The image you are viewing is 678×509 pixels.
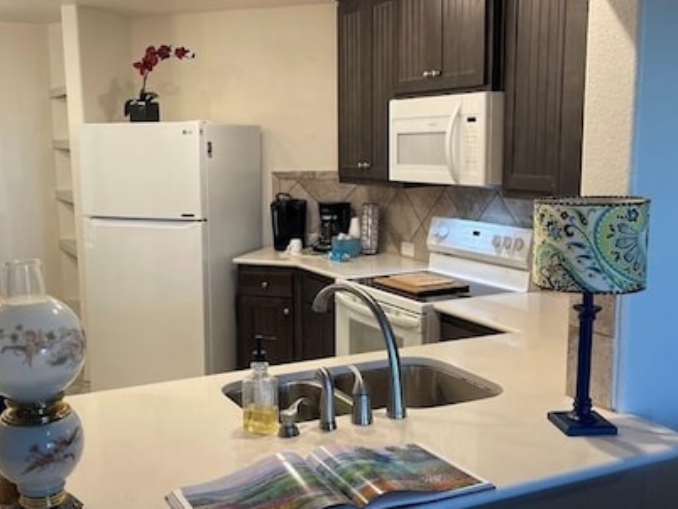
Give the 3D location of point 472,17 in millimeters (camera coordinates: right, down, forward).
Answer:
(514, -919, 3112)

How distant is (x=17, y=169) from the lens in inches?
209

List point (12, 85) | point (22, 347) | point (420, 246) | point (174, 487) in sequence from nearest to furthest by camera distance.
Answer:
1. point (22, 347)
2. point (174, 487)
3. point (420, 246)
4. point (12, 85)

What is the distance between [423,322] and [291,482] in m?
1.72

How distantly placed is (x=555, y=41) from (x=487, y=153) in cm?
49

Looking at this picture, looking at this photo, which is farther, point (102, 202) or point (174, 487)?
point (102, 202)

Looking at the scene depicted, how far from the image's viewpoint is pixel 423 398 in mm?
2369

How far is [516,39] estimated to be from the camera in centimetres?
296

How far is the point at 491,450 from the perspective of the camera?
1661 millimetres

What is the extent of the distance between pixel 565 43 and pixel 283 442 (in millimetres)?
1742

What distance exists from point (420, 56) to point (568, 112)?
37.1 inches

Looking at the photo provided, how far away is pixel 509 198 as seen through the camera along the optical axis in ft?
11.2

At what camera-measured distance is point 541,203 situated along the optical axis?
167 cm

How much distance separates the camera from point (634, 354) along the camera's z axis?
1.88 m

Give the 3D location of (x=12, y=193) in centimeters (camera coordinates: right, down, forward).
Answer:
(-229, -43, 533)

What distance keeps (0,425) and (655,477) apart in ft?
5.14

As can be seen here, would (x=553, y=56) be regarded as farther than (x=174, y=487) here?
Yes

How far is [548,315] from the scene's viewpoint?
2.87 m

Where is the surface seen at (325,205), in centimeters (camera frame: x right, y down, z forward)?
(-8, -28, 451)

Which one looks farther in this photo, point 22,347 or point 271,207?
point 271,207

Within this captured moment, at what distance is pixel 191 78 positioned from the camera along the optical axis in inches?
190

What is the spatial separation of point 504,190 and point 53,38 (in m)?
3.62

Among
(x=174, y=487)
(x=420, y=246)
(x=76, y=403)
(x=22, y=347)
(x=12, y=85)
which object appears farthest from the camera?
(x=12, y=85)
